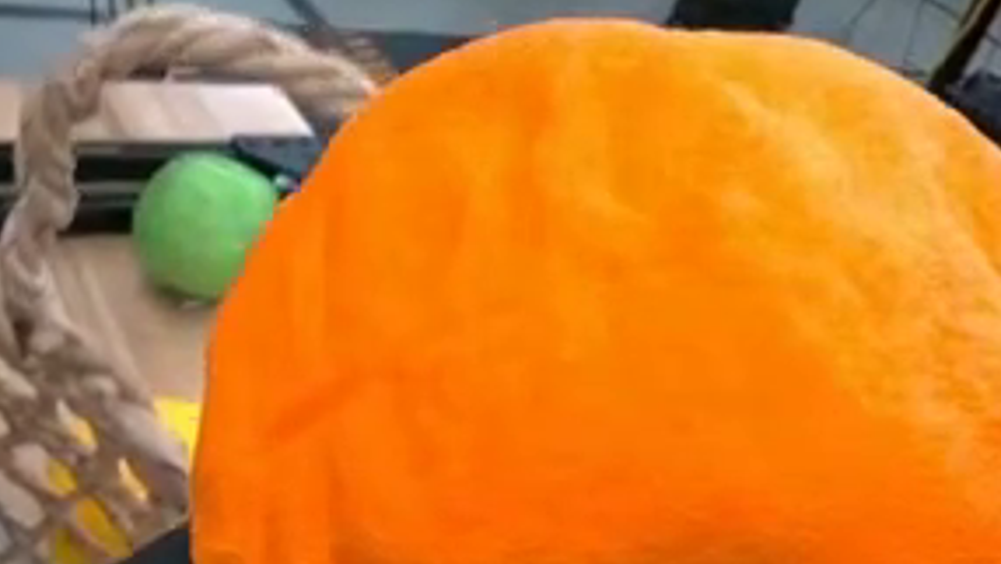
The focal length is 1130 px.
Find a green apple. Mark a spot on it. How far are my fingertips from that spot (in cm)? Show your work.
Where the fingertips would meet: pixel (658, 521), depth: about 10.9 cm
Green apple: pixel (208, 201), depth: about 60.7 cm
Ahead = object depth - fingertip depth = 60.7 - 10.9 = 49.8 cm
Right of the fingertips: about -19.4 cm
Down from the fingertips: about -8.7 cm
Distance = sqrt(ahead^2 + right^2 + down^2) = sqrt(49.8^2 + (-19.4)^2 + (-8.7)^2) = 54.1 cm
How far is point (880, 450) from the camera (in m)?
0.071
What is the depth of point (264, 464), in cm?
7.9
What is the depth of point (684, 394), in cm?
7.1
